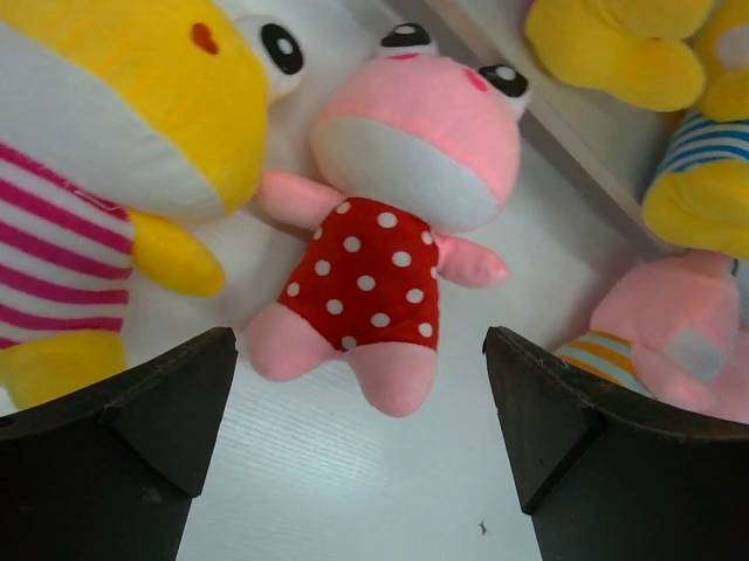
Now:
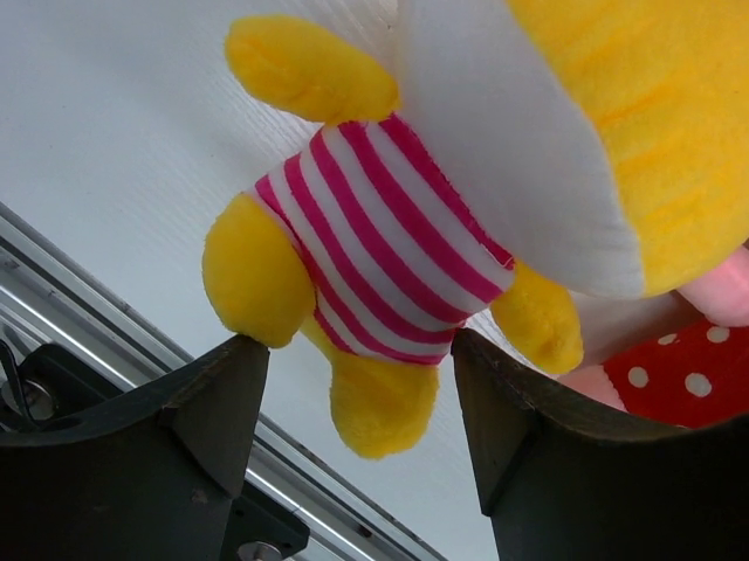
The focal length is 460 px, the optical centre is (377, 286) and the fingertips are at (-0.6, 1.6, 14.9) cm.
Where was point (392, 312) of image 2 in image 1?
[49, 285]
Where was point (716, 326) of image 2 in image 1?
[316, 230]
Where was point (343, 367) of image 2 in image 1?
[15, 362]
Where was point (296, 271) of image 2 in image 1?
out of view
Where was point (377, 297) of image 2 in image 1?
[25, 277]
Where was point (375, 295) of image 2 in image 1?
[21, 275]
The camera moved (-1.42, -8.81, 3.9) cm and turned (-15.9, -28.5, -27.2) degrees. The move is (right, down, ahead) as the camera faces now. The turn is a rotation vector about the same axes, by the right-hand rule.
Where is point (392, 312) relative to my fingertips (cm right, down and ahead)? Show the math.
Match in image 1: (49, 285)
Lens distortion: small
Without the rotation = (49, 285) rotated by (15.9, 28.5, 27.2) degrees = (363, 82)
Disparity in y = 82 - 312 = -230 px
Pixels from centre = 82 - 286 = -204 px
Depth = (focal length * move down - pixels from centre * move ahead) / disparity = (460 * (-8.81) - (-204) * 3.9) / (-230) = (-4052.6 - (-795.6)) / (-230) = -3257 / (-230) = 14.2 cm
Right of the camera = (x - centre x) * depth / focal length = (392 - 377) * 14.2 / 460 = 0.5 cm
Down from the camera = (y - centre y) * depth / focal length = (312 - 286) * 14.2 / 460 = 0.8 cm
From the fingertips = (right, down, depth) - fingertips = (0.5, 0.8, 14.2) - (-0.6, 1.6, 14.9) = (1.1, -0.8, -0.7) cm
Is that point where the fingertips would close? maybe
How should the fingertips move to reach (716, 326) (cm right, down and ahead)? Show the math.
Match in image 1: (316, 230)
Lens distortion: small
Without the rotation = (316, 230) rotated by (15.9, 28.5, 27.2) degrees = (624, 119)
Disparity in y = 119 - 326 = -207 px
Pixels from centre = 119 - 286 = -167 px
Depth = (focal length * move down - pixels from centre * move ahead) / disparity = (460 * (-8.81) - (-167) * 3.9) / (-207) = (-4052.6 - (-651.3)) / (-207) = -3401.3 / (-207) = 16.4 cm
Right of the camera ≈ 12.3 cm
Down from the camera ≈ 1.4 cm
From the fingertips = (right, down, depth) - fingertips = (12.3, 1.4, 16.4) - (-0.6, 1.6, 14.9) = (12.9, -0.2, 1.5) cm
Is that point where the fingertips would close? no
